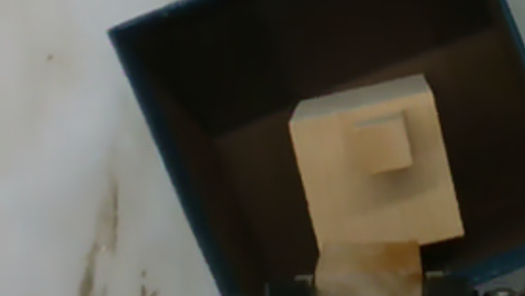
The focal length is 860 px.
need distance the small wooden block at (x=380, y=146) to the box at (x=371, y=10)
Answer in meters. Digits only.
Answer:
0.091
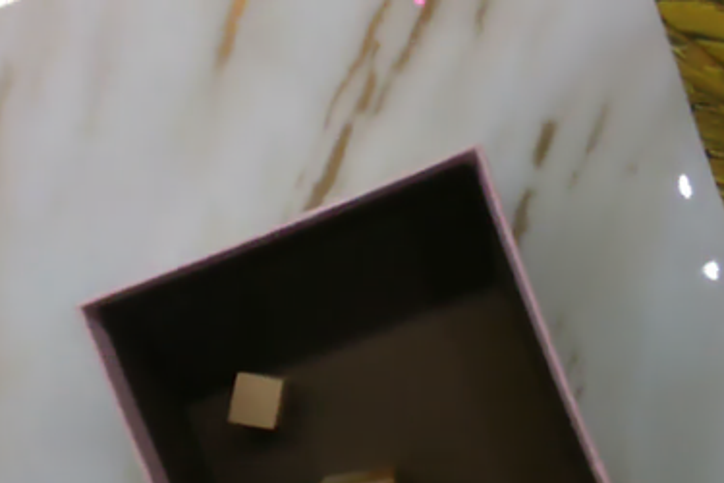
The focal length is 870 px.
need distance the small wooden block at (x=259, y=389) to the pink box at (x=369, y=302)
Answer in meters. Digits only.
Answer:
0.058
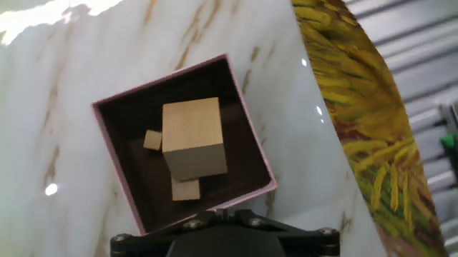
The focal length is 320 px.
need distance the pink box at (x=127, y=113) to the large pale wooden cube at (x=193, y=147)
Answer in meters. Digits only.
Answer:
0.121
